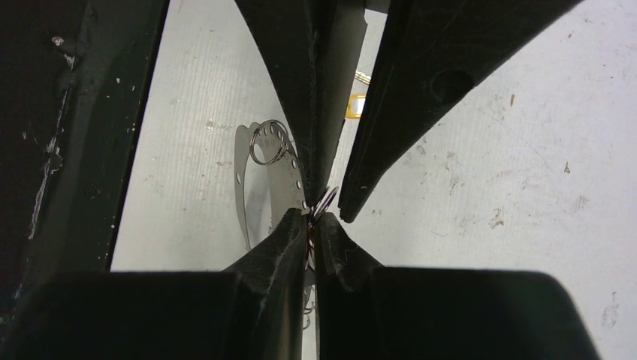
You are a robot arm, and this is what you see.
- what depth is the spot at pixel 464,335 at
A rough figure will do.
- Around 3 cm.
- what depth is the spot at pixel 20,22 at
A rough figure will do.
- Around 28 cm.
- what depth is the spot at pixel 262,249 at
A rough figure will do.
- Around 10 cm.
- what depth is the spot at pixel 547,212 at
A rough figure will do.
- Around 33 cm.
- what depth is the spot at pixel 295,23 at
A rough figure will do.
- Around 7 cm.
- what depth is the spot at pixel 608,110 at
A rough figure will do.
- Around 34 cm.
